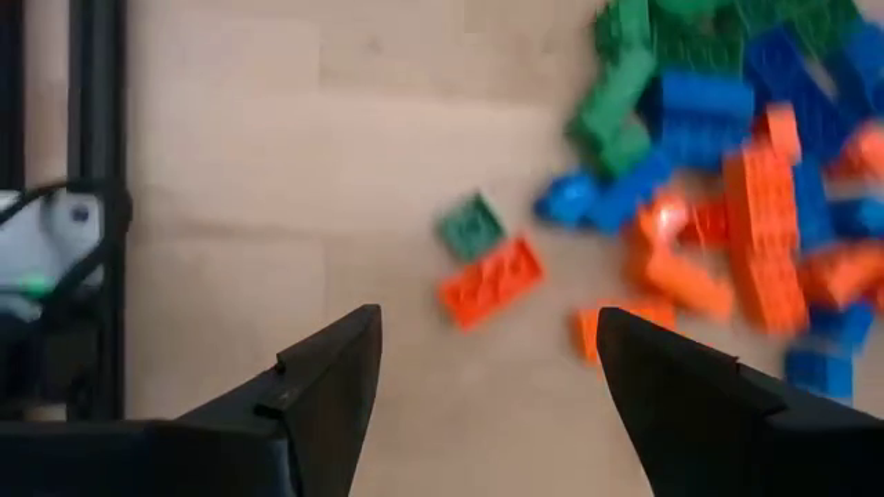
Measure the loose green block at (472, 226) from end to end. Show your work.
Real span ≈ 3.6 cm
Opposite edges: (445, 245), (494, 213)
Span in pixels = √((494 - 445)² + (245 - 213)²) = 59 px
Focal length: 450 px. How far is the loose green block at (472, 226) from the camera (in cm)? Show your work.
Depth = focal length × real span / span in pixels = 450 × 3.6 / 59 = 27.5 cm
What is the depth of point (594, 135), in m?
0.275
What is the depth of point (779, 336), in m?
0.325
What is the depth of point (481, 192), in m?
0.298
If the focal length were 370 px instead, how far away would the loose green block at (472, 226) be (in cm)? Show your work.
Depth = focal length × real span / span in pixels = 370 × 3.6 / 59 = 22.6 cm
